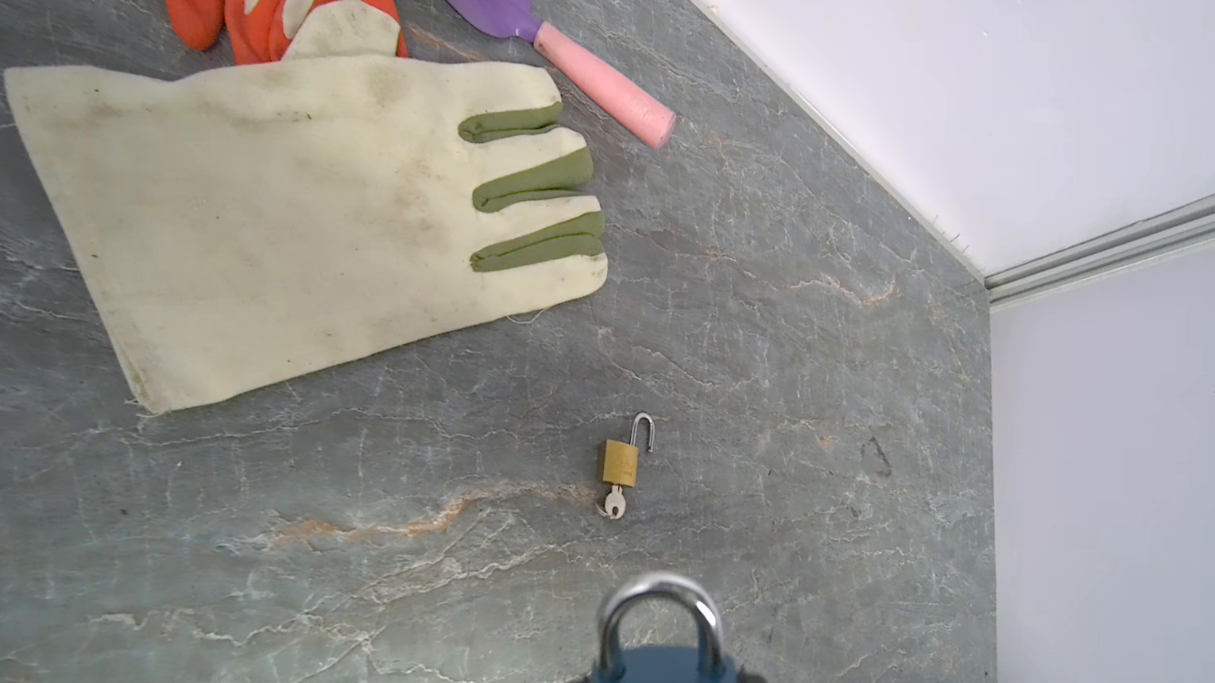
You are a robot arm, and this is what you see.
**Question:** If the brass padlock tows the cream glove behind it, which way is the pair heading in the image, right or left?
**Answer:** right

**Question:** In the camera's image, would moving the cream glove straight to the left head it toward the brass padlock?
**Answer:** no

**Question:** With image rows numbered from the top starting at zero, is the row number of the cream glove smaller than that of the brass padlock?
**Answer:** yes

